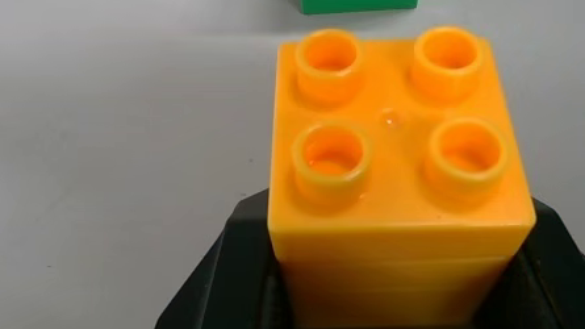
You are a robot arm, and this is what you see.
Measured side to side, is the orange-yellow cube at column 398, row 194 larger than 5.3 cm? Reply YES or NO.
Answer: NO.
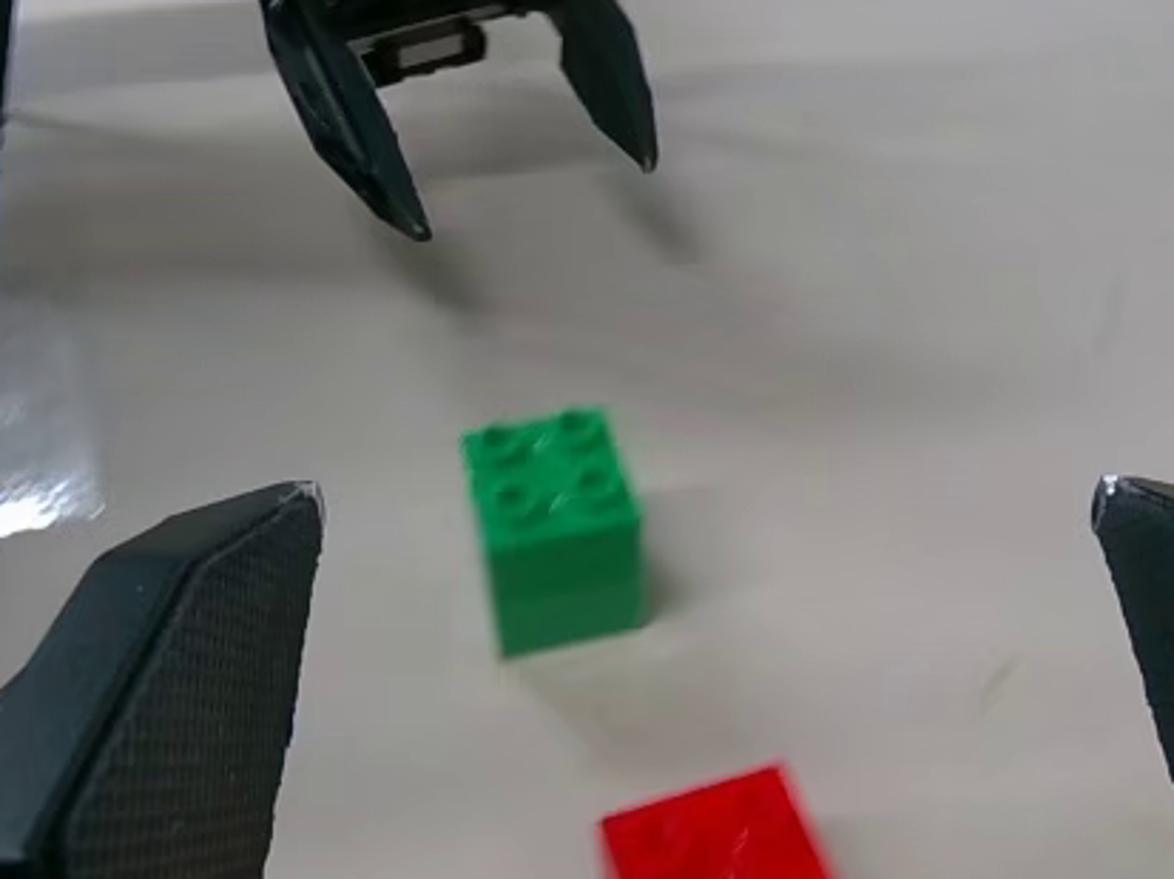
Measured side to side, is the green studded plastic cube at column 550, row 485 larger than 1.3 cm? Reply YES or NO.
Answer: YES.
